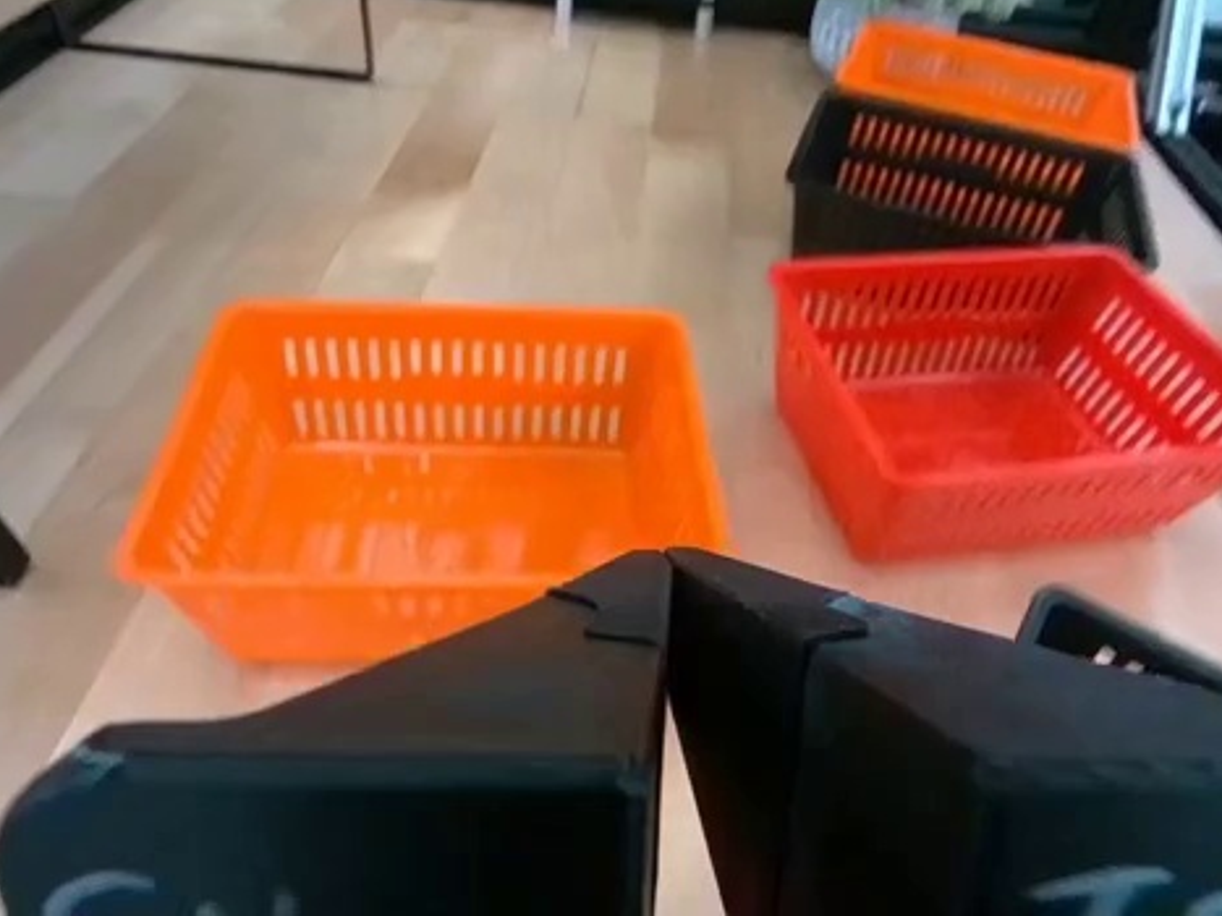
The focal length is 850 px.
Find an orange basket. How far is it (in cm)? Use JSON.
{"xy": [422, 472], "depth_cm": 30.0}
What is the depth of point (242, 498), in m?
0.266
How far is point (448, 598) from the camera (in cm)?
21.2
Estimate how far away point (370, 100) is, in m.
0.498
